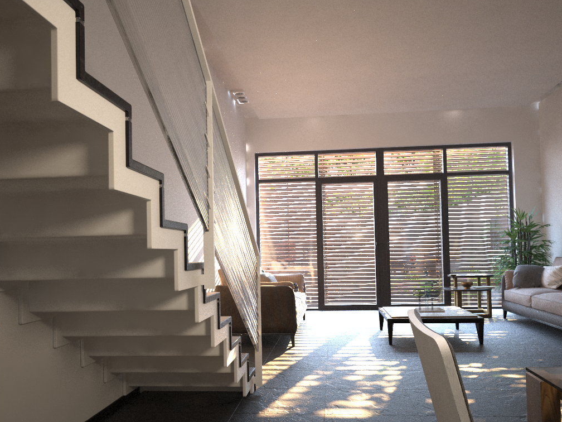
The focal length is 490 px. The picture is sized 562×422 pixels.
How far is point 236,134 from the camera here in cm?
824

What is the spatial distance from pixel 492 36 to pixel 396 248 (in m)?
4.19

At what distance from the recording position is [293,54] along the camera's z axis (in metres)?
6.03

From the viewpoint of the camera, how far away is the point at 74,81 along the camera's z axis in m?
1.24

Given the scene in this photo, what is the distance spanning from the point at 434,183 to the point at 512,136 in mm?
1522

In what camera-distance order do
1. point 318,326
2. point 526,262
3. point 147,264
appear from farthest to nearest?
point 526,262
point 318,326
point 147,264

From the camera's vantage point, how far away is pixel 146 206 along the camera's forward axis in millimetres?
1732

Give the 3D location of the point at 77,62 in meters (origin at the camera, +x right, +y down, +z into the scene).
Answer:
(-0.51, -0.37, 1.25)

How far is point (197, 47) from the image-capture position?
225cm

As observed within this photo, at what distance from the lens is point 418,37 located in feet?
18.5

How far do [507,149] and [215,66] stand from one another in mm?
5358

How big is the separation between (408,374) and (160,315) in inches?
95.4

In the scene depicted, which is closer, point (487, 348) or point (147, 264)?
point (147, 264)

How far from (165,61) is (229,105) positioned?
19.9 ft

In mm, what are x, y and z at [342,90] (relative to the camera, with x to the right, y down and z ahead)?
(903, -1766, 7350)

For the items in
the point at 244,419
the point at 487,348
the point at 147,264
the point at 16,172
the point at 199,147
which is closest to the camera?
the point at 16,172

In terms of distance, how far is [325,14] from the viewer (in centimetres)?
505

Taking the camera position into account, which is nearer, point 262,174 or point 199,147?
point 199,147

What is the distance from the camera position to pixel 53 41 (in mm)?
1177

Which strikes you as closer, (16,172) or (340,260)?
(16,172)

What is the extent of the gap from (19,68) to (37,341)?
1.74 meters

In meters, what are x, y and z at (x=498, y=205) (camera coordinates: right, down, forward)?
(3.86, -0.10, 8.77)

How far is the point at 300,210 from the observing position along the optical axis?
9.12m
